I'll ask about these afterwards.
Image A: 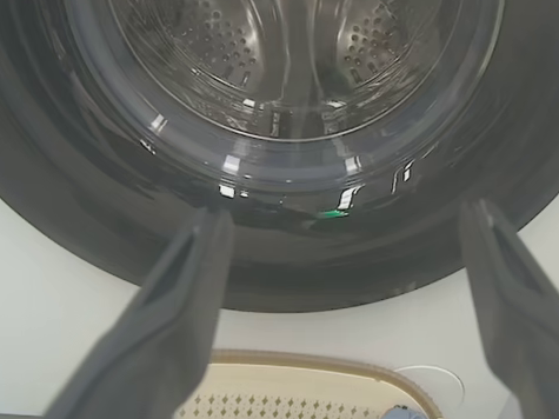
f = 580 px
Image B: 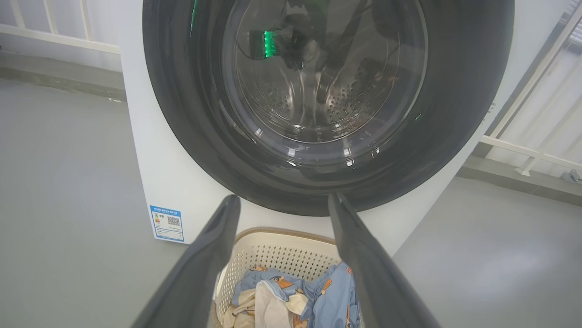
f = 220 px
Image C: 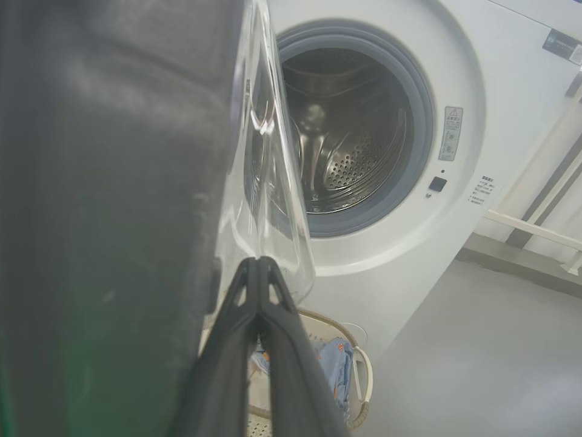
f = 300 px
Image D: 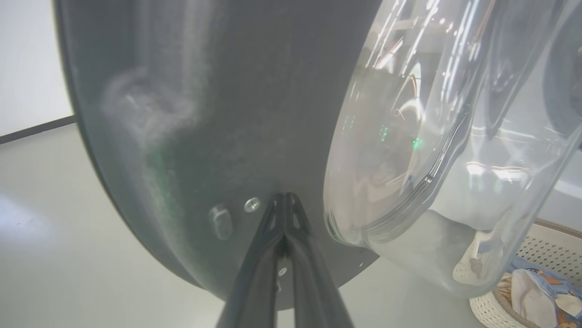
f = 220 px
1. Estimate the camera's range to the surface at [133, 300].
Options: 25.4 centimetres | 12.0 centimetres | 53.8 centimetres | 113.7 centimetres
53.8 centimetres
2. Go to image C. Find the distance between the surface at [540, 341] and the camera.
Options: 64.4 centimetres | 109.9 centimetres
109.9 centimetres
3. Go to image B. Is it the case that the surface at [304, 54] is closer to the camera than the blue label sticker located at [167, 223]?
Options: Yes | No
Yes
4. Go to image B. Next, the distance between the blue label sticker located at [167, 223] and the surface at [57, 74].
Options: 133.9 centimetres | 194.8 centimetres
133.9 centimetres
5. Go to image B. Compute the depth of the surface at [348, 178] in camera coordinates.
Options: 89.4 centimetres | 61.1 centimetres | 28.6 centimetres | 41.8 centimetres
41.8 centimetres
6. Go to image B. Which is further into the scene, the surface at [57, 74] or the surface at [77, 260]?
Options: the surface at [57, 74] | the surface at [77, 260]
the surface at [57, 74]
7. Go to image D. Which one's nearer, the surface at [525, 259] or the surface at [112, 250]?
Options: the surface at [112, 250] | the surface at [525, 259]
the surface at [525, 259]
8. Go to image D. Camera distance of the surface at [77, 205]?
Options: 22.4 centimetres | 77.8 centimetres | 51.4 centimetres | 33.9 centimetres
77.8 centimetres
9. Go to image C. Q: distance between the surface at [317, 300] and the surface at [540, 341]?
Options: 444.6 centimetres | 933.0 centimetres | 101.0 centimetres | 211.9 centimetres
101.0 centimetres
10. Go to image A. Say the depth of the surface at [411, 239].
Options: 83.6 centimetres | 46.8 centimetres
46.8 centimetres
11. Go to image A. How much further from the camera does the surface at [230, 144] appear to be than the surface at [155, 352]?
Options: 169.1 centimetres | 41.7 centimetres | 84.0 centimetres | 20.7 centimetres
41.7 centimetres
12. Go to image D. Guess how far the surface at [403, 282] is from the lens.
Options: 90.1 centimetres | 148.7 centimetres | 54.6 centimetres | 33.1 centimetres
54.6 centimetres
